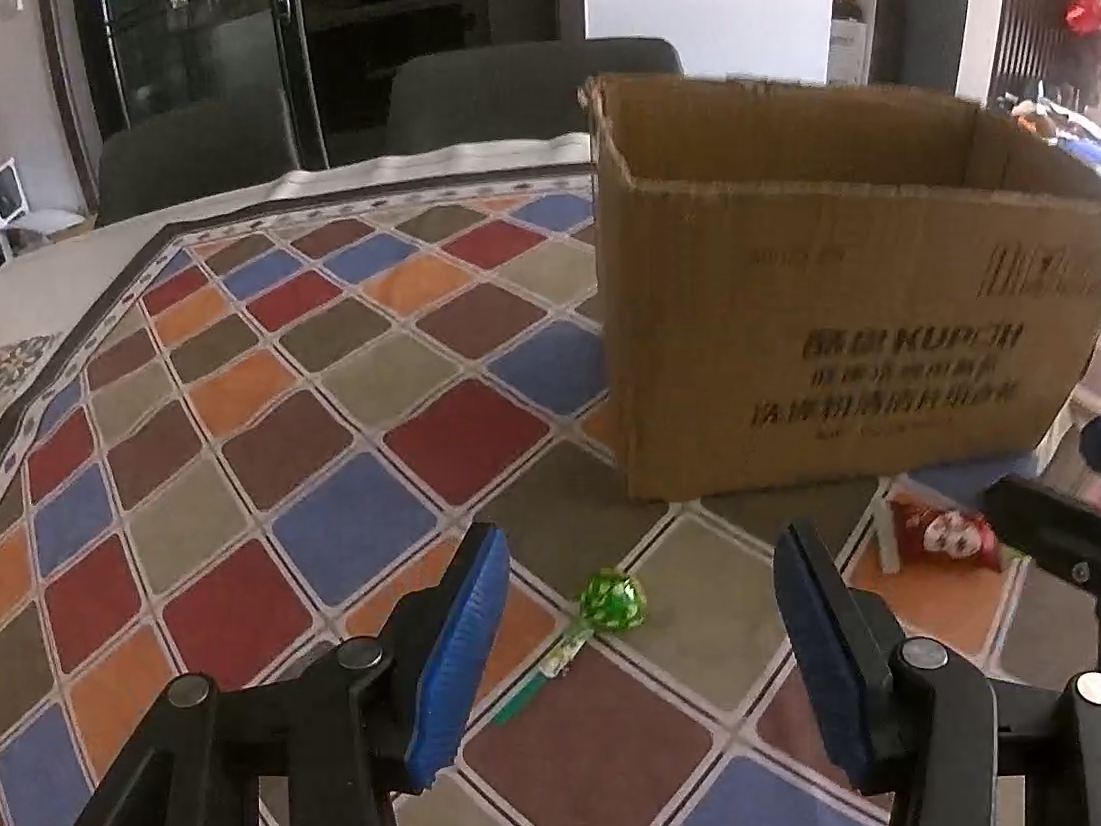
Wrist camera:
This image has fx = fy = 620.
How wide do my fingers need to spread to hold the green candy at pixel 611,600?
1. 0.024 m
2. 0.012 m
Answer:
1
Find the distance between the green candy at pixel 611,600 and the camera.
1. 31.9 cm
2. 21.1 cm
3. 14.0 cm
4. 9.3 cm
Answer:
2
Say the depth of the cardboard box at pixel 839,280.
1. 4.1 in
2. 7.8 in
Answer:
2
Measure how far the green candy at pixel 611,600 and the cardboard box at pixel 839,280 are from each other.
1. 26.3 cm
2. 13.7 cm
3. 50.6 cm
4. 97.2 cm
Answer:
2
